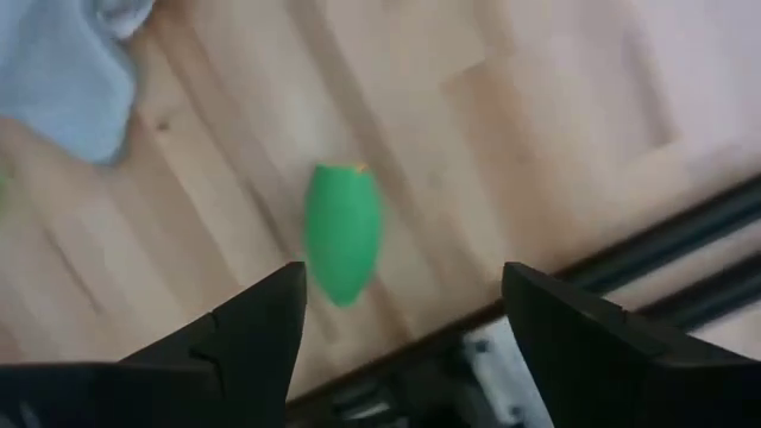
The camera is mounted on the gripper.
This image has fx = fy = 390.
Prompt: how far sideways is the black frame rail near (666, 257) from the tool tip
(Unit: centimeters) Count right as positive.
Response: +17.3

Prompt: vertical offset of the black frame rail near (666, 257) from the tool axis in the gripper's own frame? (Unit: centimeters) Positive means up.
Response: -5.7

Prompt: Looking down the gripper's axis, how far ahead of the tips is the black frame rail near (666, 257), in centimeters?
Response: 12.6

